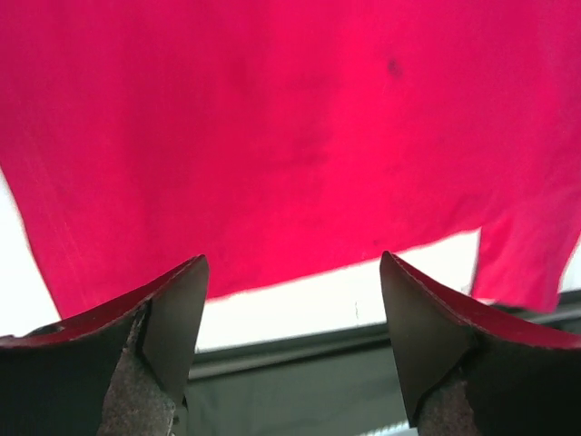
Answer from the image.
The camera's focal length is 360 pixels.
Input: Next, the distance between the surface at (69,417) and the surface at (192,422).
Output: 28.8 cm
Input: What's the straight distance from the surface at (349,256) over to the surface at (408,309)?
Output: 21.9 cm
Input: Work out how far the surface at (210,228) is from the surface at (64,137).
Output: 10.8 cm
Input: Does the camera see the surface at (210,228) from a shorter distance than the surface at (64,137)? Return a boolean.
Output: false
Input: Camera-to-surface at (513,222) range?
Output: 41.2 cm
Input: What's the distance from my viewpoint to the surface at (349,256)?
Output: 32.9 cm
Input: Camera-to-surface at (408,309) range?
Output: 11.1 cm
